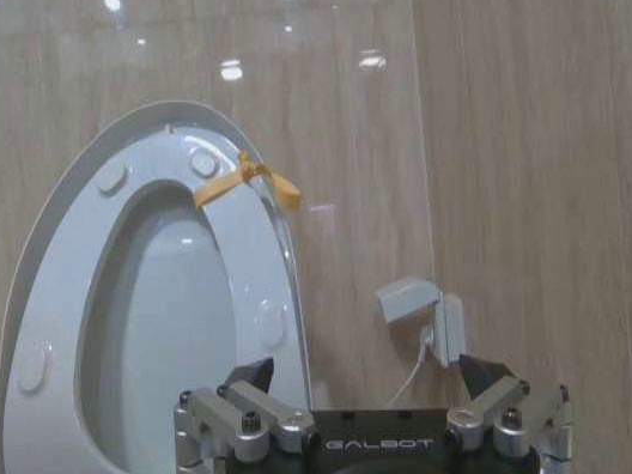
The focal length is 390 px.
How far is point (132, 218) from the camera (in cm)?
55.0
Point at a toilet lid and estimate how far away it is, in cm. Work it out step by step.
Pixel: (143, 295)
Opposite edges: (6, 317), (299, 317)
Apparent size = 299 - 6 = 293 px
True size ~ 37.7 cm
Depth = focal length * true size / apparent size = 390 * 37.7 / 293 = 50.2 cm
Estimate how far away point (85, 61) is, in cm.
82.0
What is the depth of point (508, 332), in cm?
64.6
